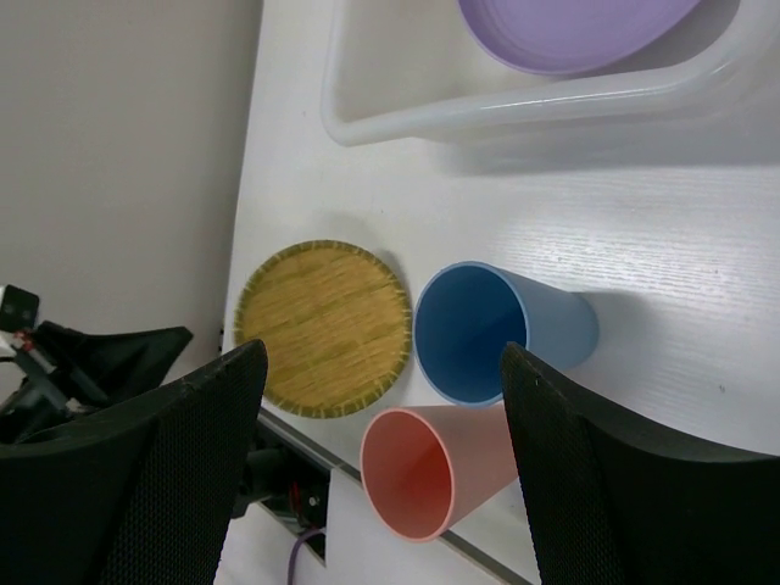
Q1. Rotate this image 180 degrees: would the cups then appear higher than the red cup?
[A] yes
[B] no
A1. [B]

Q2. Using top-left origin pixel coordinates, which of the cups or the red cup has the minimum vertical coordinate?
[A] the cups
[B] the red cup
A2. [A]

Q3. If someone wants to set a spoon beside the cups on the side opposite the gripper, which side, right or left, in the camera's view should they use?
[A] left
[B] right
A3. [B]

